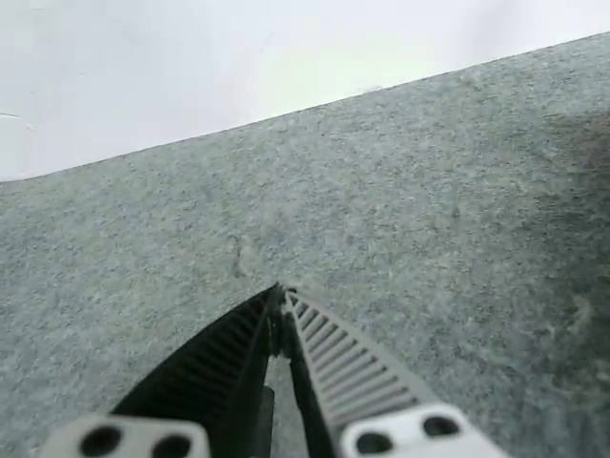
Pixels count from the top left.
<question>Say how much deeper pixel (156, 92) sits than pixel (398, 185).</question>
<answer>Close to 119 millimeters.</answer>
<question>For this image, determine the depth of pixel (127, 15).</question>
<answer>Estimated at 383 millimeters.</answer>
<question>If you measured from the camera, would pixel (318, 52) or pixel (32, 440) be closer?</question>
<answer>Pixel (32, 440) is in front.</answer>
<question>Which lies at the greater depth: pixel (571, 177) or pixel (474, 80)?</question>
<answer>Looks like pixel (474, 80).</answer>
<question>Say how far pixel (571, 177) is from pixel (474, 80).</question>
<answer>roughly 159 millimeters</answer>
